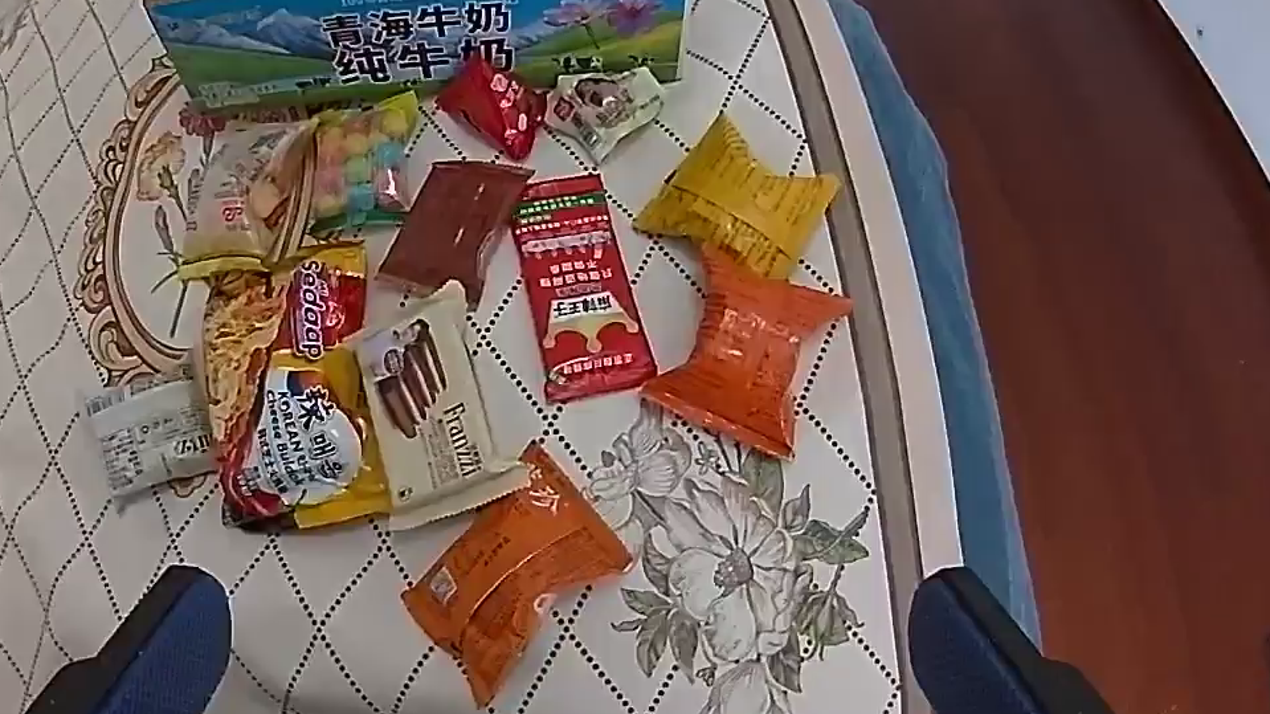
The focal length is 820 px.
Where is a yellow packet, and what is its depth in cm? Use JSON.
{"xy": [742, 195], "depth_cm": 36.3}
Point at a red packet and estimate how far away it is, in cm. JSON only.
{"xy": [583, 288], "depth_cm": 37.3}
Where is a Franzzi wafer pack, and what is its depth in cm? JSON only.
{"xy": [437, 407], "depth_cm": 34.0}
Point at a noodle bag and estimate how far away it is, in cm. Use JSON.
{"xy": [292, 394], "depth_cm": 35.7}
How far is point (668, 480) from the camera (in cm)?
33.9
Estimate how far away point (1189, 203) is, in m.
1.188
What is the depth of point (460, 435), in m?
0.332
